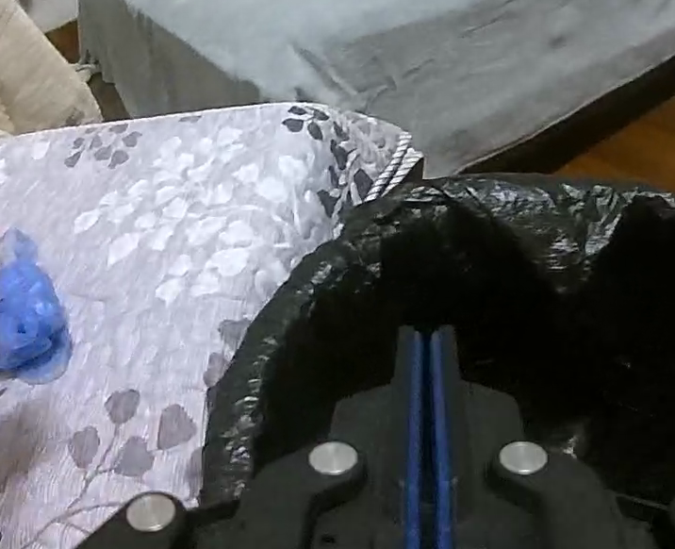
Operator: What's the depth of point (257, 496) in this frame?
Robot: 7.6cm
Operator: Point to a grey bed.
Robot: (421, 22)
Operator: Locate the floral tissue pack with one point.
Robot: not visible
Operator: Does this frame include the bin?
Robot: yes
